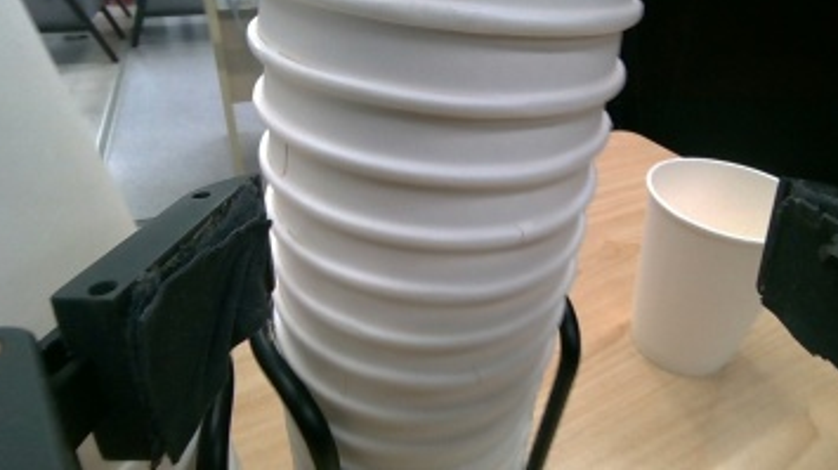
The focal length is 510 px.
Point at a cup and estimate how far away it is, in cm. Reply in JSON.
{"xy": [711, 197], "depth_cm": 31.0}
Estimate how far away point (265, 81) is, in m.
0.092
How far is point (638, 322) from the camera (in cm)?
31.6
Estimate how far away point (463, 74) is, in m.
0.088
